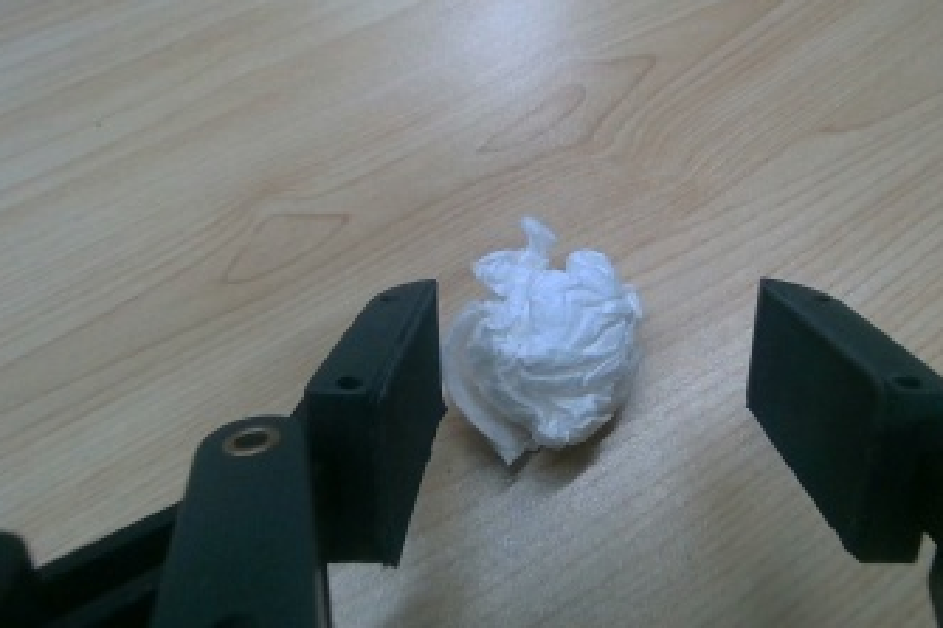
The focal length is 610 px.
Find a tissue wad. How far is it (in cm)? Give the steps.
Pixel: (547, 344)
Endpoints: (464, 415), (616, 273)
Apparent size = √((616 - 464)² + (415 - 273)²) = 208 px
Real size ≈ 3.2 cm
Distance = focal length × real size / apparent size = 610 × 3.2 / 208 = 9.4 cm
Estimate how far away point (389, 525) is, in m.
0.072
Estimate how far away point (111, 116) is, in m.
0.167
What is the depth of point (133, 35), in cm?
18.6
